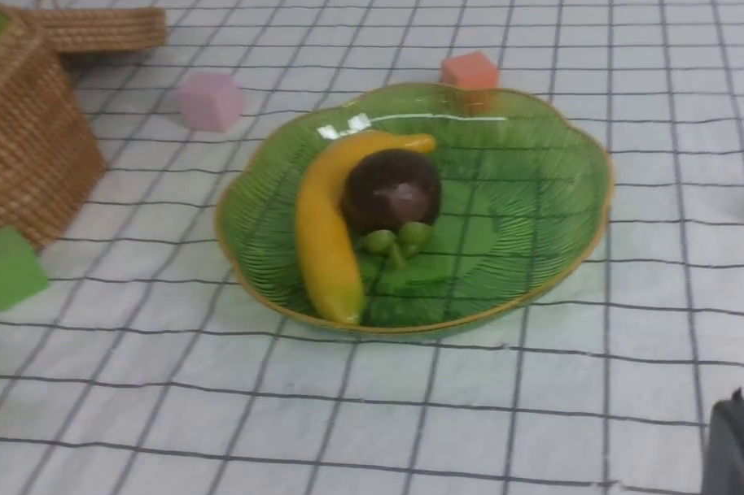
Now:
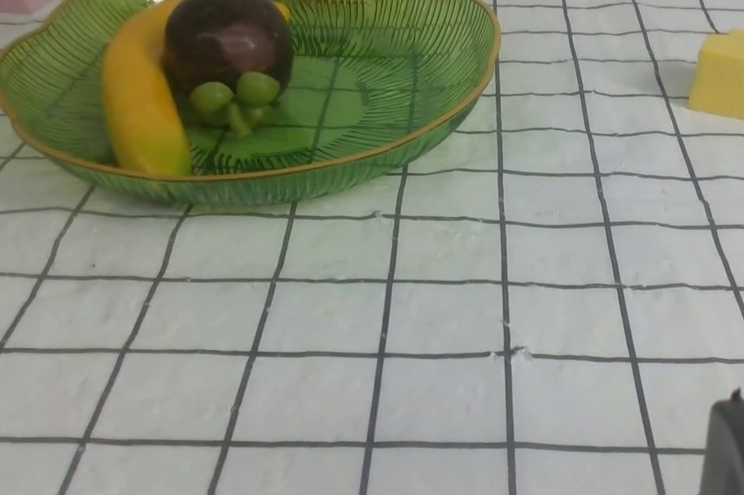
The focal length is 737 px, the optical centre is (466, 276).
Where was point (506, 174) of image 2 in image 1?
[612, 307]
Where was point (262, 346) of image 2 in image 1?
[417, 465]
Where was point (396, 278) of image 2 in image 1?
[519, 407]
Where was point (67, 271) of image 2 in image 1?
[272, 390]
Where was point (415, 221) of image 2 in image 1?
[535, 353]
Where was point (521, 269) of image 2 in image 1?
[620, 403]
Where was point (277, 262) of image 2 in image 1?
[427, 387]
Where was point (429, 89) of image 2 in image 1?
[548, 217]
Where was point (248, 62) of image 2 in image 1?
[409, 213]
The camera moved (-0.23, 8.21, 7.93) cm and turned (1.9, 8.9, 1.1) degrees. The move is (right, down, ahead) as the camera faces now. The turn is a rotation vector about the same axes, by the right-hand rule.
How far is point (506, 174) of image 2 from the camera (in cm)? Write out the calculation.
In image 1: (612, 307)
Lens distortion: small
With the camera's turn undone = (612, 307) rotated by (-1.9, -8.9, -1.1) degrees = (497, 329)
Disparity in y = 329 - 174 = 155 px
Pixels from centre = 329 - 276 = 53 px
Depth = (focal length · move down - pixels from centre · move ahead) / disparity = (737 · 8.21 - 53 · 7.93) / 155 = (6050.77 - 420.29) / 155 = 5630.48 / 155 = 36.3 cm
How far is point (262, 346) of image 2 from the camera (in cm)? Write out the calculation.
In image 1: (417, 465)
Lens distortion: small
With the camera's turn undone = (417, 465) rotated by (-1.9, -8.9, -1.1) degrees = (303, 498)
Disparity in y = 498 - 346 = 152 px
Pixels from centre = 498 - 276 = 222 px
Depth = (focal length · move down - pixels from centre · move ahead) / disparity = (737 · 8.21 - 222 · 7.93) / 152 = (6050.77 - 1760.46) / 152 = 4290.31 / 152 = 28.2 cm
